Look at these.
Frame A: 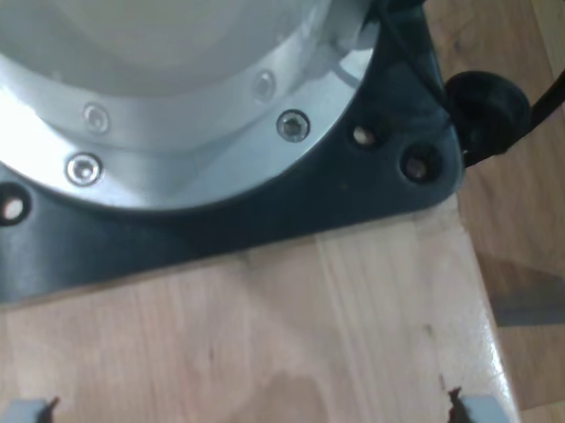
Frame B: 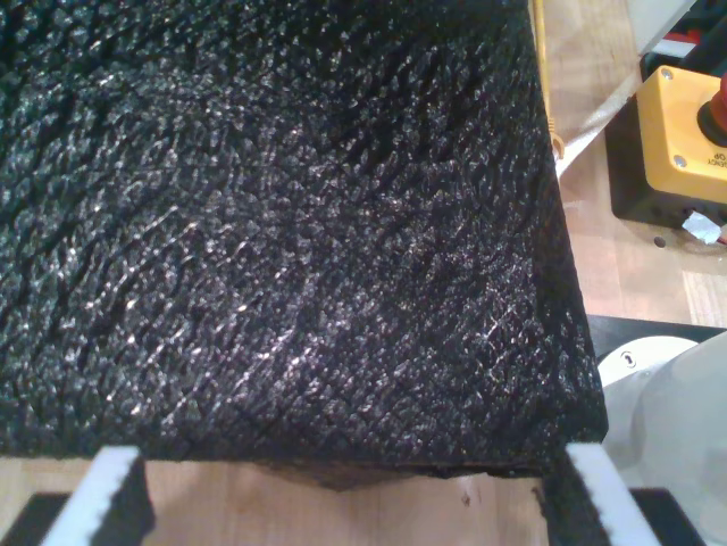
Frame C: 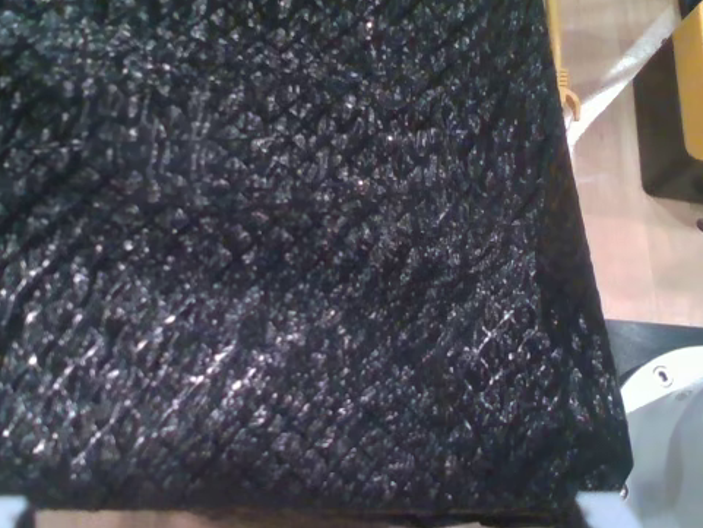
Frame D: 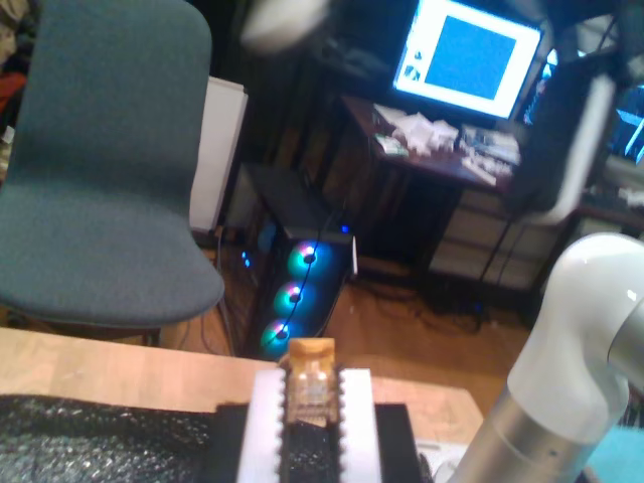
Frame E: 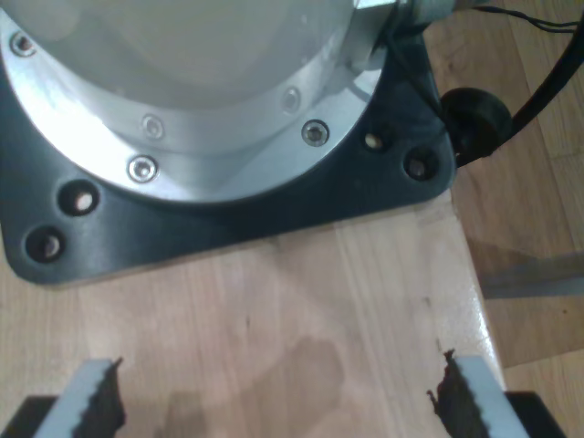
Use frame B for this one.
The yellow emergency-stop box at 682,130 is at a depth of 0.376m.
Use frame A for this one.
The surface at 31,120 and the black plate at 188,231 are 0.045m apart.
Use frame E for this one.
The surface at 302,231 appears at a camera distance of 0.190m.
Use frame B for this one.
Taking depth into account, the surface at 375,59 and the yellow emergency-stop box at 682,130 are 0.179m apart.
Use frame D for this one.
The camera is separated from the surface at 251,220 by 2.043m.
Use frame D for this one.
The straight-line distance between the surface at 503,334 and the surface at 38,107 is 2.165m.
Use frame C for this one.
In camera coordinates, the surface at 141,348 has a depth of 0.238m.
